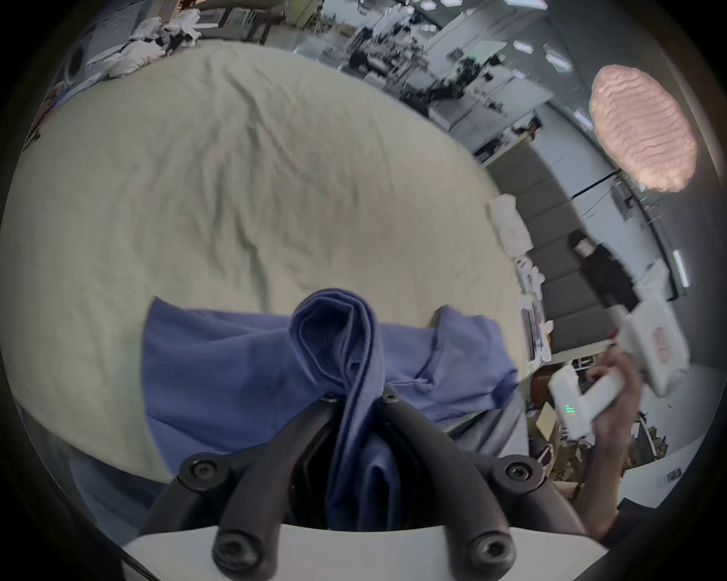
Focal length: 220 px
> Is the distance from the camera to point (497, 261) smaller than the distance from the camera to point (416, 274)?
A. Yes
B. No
B. No
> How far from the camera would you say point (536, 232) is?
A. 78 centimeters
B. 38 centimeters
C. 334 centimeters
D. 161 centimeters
A. 78 centimeters
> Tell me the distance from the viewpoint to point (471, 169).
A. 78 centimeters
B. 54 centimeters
A. 78 centimeters
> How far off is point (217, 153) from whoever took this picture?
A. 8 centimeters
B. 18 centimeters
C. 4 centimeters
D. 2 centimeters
B. 18 centimeters
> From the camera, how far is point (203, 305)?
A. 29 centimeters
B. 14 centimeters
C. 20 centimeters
B. 14 centimeters
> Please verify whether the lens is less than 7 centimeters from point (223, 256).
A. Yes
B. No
B. No
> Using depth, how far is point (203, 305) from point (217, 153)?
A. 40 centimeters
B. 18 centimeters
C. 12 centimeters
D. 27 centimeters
B. 18 centimeters
